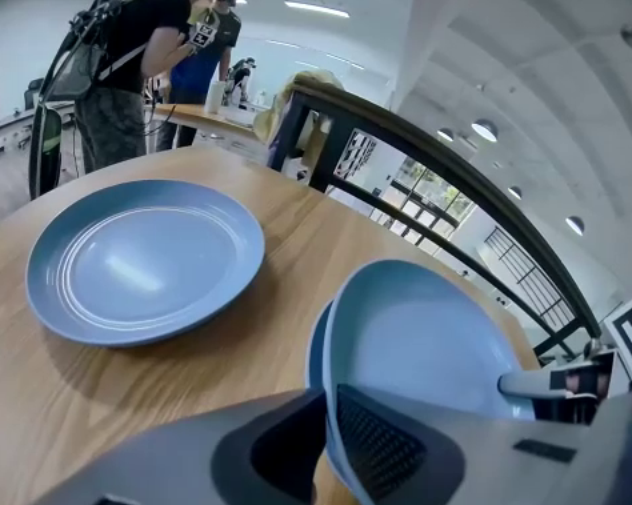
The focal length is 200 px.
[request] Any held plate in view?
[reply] yep
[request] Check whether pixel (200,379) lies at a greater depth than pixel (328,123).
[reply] nope
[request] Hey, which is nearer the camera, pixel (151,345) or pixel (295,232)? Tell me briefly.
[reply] Of pixel (295,232) and pixel (151,345), the one nearer the lens is pixel (151,345).
